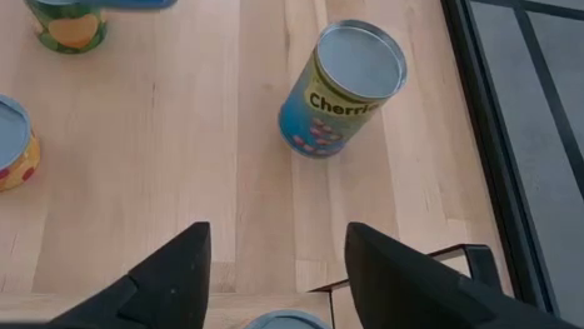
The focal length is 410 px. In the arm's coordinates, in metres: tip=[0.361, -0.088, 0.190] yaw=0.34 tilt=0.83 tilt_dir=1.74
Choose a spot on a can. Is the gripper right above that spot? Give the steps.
Can: at (353, 76)
Going straight down, the gripper lands at: (201, 325)
Offset right in the image ≈ 0.085 m
Offset up in the image ≈ 0.153 m
Image right, in the arm's axes = (cos(yaw), sin(yaw)) = (cos(0.34), sin(0.34)) = (0.943, 0.333)
Image up, in the arm's axes = (-sin(yaw), cos(yaw)) = (-0.333, 0.943)
Move = offset right × image right + offset up × image up = 0.085 × (0.943, 0.333) + 0.153 × (-0.333, 0.943) = (0.029, 0.173) m
Target = tip + move = (0.361, -0.088) + (0.029, 0.173) = (0.390, 0.085) m
Distance to move = √(0.029² + 0.173²) = 0.175 m
Lined up (within 0.02 m)? 0.175 ≥ 0.02, so no
